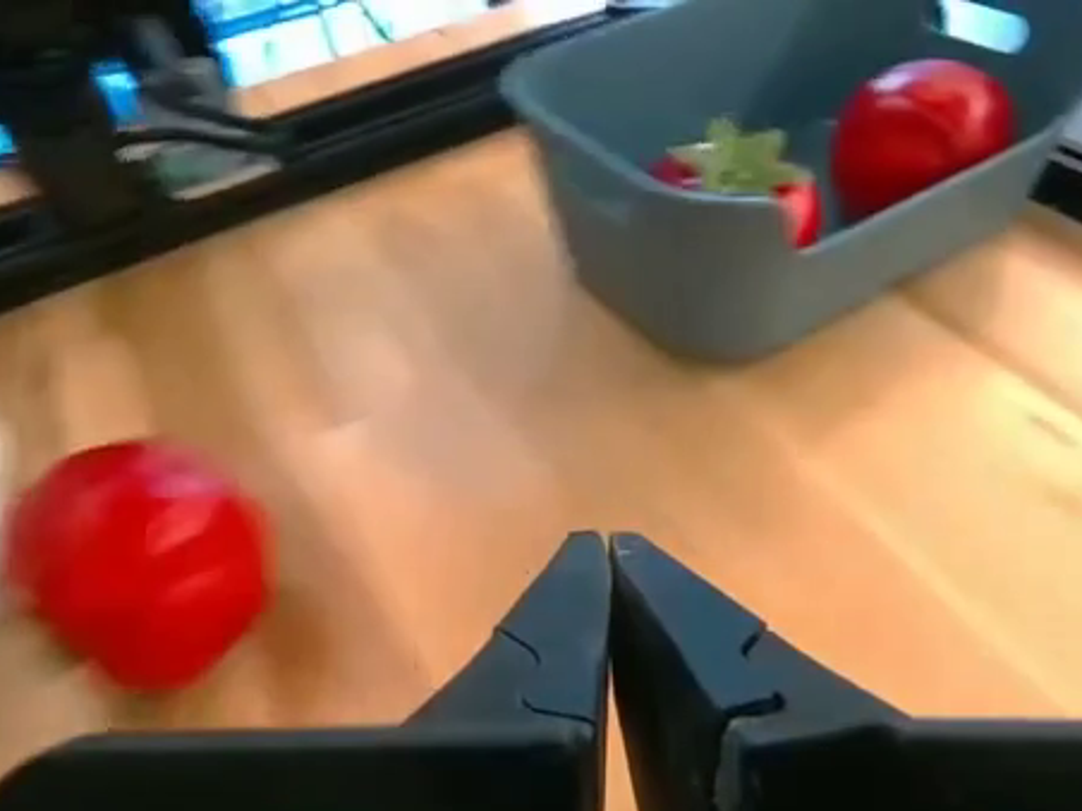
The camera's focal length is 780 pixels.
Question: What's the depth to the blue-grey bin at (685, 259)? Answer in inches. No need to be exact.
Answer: 10 in

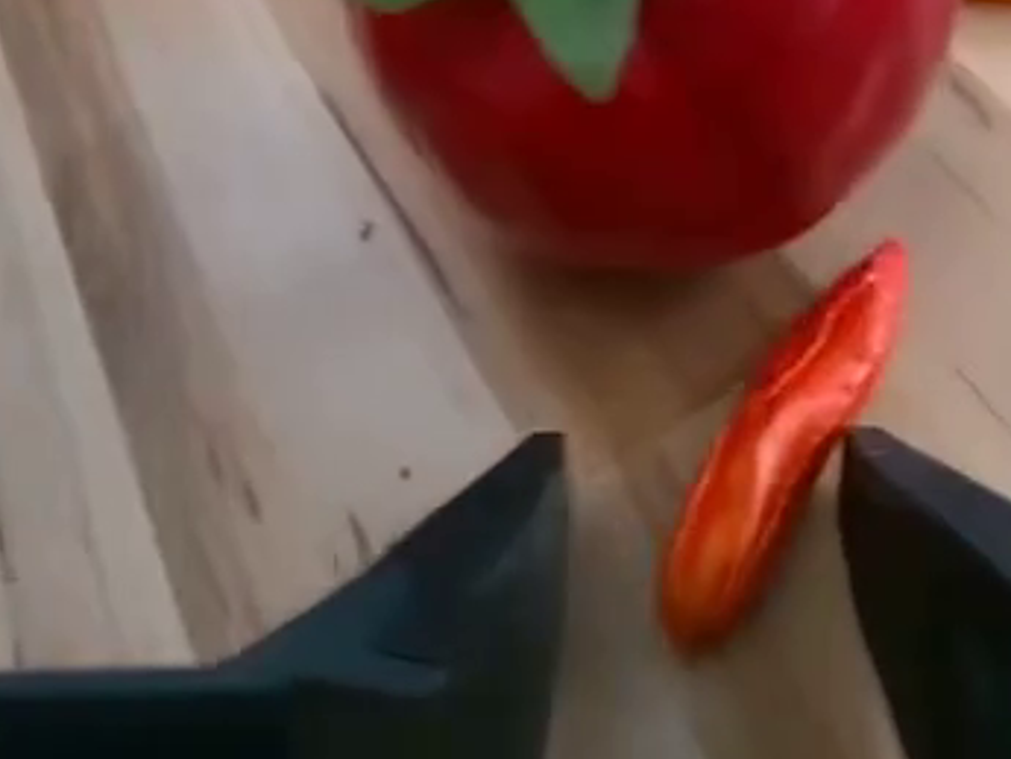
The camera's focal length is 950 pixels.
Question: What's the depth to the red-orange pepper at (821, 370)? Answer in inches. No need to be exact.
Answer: 4 in

